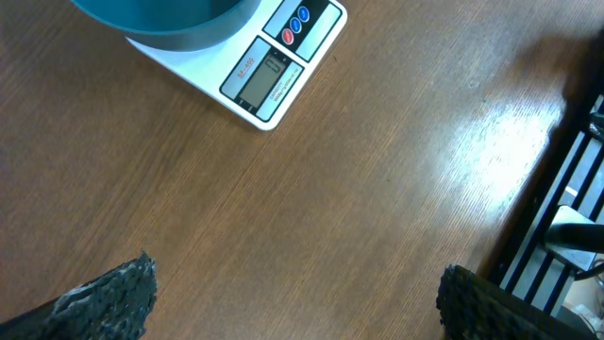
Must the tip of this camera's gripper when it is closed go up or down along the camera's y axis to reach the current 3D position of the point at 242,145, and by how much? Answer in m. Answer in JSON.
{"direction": "up", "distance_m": 0.058}

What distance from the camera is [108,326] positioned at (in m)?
0.07

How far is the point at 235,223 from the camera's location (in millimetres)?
296

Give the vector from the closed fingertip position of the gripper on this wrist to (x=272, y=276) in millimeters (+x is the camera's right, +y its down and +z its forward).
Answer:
(-28, 67, 198)

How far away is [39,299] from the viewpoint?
10.96 inches

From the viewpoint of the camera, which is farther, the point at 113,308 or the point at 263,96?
the point at 263,96

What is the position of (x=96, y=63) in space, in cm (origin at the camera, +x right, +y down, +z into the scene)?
(-20.8, -10.8, 30.6)

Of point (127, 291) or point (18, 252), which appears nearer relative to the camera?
point (127, 291)

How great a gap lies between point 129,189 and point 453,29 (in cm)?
37.7

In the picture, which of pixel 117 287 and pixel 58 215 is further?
pixel 58 215

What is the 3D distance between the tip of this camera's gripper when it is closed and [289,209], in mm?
206

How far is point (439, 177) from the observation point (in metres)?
0.31

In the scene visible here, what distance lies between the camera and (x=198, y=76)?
0.946 ft

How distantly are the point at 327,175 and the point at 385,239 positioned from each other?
0.280 ft

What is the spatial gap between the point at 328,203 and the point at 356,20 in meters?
0.20

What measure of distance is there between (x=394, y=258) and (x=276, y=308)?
123 millimetres

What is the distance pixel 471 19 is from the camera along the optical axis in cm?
33.7

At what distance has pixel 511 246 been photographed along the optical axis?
0.30 m

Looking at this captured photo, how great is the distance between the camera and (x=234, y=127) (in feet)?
1.01

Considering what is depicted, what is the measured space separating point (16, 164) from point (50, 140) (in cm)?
3.8

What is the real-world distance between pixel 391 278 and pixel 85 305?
280mm

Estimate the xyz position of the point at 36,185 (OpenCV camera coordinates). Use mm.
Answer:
(-254, 14, 290)

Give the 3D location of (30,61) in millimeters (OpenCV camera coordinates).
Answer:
(-271, -108, 303)

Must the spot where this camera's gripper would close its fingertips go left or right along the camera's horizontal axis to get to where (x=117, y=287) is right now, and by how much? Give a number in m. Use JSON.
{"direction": "left", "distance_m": 0.045}

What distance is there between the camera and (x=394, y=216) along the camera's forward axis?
1.006ft
